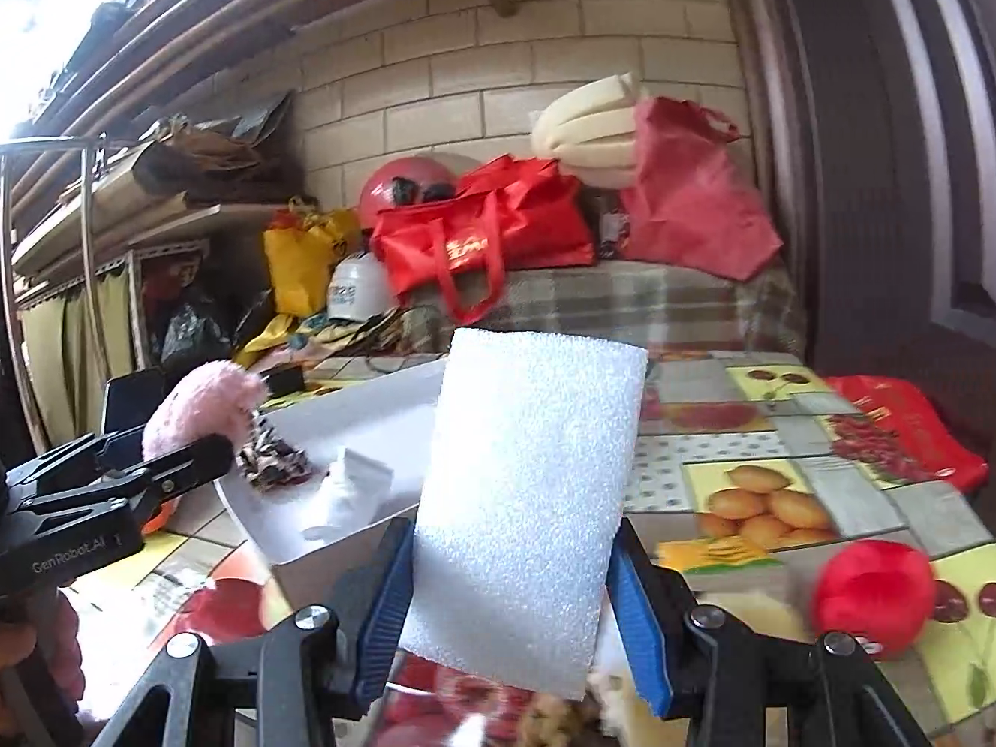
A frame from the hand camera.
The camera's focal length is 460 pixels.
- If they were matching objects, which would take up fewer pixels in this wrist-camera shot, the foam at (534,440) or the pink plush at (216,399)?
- the pink plush
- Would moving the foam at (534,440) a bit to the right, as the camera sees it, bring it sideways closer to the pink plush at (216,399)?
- no
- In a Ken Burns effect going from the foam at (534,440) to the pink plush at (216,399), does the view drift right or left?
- left
